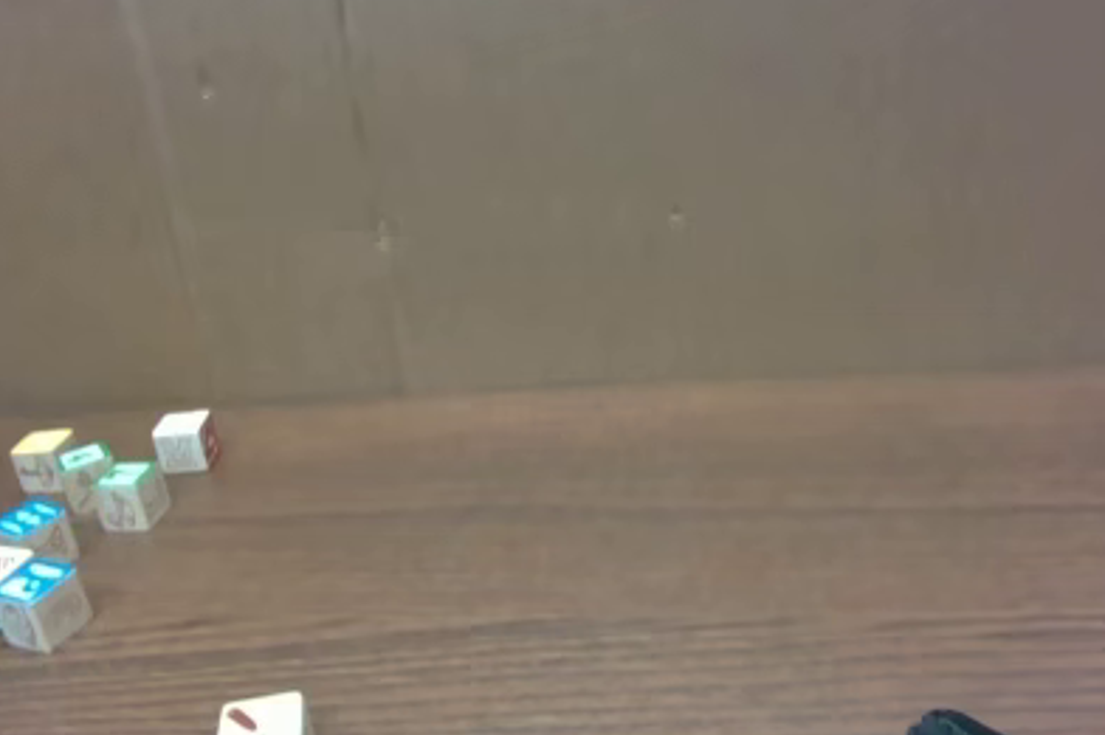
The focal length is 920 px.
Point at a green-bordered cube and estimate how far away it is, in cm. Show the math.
Position in the image: (128, 491)
Opposite edges: (97, 497), (167, 497)
Size in the image = 167 - 97 = 70 px
Real size: about 3.9 cm
Distance = focal length * real size / size in the image = 920 * 3.9 / 70 = 51.3 cm
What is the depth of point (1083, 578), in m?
0.384
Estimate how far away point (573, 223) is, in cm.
58.6
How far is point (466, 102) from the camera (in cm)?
56.4
